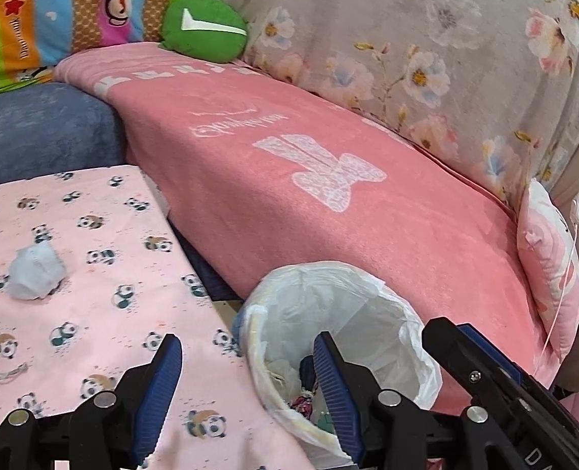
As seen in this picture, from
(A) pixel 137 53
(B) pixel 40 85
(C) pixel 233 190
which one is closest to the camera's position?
(C) pixel 233 190

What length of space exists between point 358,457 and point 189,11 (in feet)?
4.451

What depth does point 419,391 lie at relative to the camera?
310 millimetres

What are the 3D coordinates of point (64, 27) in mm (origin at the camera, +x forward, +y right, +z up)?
(623, -669, 688)

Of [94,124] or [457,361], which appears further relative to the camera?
[94,124]

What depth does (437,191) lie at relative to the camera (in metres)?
0.736

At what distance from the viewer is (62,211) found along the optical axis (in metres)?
0.346

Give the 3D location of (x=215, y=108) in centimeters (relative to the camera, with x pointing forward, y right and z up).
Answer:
(66.7, -16.3, 29.7)

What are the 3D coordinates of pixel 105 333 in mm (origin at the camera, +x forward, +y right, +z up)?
(257, -180, -96)

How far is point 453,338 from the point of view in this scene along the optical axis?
128mm

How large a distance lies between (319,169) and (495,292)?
42.1 centimetres

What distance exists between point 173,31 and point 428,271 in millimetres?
1204

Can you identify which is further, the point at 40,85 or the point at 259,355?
the point at 40,85

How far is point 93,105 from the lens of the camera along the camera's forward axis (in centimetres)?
63.9

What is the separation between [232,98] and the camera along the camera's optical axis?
0.757 m

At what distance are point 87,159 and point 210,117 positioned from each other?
0.347 m

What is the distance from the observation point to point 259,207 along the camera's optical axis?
507mm

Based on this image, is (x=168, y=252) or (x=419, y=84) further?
(x=419, y=84)

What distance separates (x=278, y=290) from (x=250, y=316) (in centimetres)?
6.3

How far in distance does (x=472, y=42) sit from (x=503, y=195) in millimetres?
491

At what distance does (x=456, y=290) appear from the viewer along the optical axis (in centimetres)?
46.3

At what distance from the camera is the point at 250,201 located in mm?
513

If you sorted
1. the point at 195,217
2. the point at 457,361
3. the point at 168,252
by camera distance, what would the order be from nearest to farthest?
the point at 457,361 < the point at 168,252 < the point at 195,217
